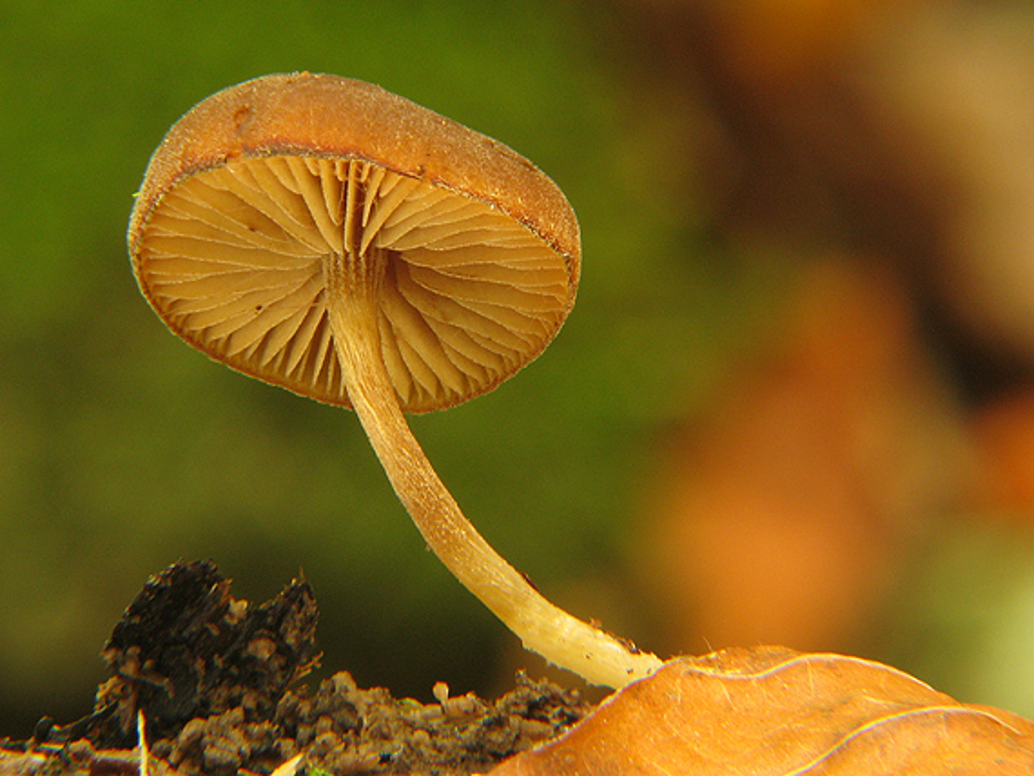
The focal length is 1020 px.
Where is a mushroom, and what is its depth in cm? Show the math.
Pixel: (369, 285)
Edges: (227, 89), (657, 666)
Apparent size = sqrt((657 - 227)**2 + (666 - 89)**2) = 720 px
Actual size ~ 4.0 cm
Distance = focal length * actual size / apparent size = 1020 * 4.0 / 720 = 5.7 cm
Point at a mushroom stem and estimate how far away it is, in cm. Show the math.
Pixel: (445, 508)
Edges: (325, 261), (608, 686)
Apparent size = sqrt((608 - 325)**2 + (686 - 261)**2) = 511 px
Actual size ~ 2.9 cm
Distance = focal length * actual size / apparent size = 1020 * 2.9 / 511 = 5.8 cm
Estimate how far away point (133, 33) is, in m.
0.075
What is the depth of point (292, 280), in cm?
6.4
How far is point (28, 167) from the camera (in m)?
0.074
